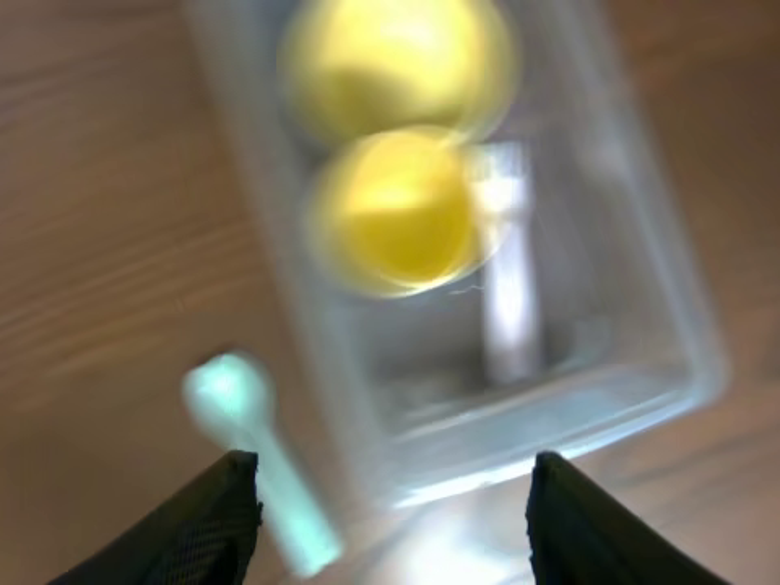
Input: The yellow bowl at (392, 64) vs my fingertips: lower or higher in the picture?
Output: higher
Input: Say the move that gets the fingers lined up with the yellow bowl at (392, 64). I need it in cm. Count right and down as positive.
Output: (0.5, -5.5)
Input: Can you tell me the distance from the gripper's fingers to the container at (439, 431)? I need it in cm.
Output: 27.6
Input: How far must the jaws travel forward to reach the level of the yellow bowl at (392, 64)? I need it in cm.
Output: 30.7
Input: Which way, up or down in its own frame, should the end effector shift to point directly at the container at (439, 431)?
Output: down
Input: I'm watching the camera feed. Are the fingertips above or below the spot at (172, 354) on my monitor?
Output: below
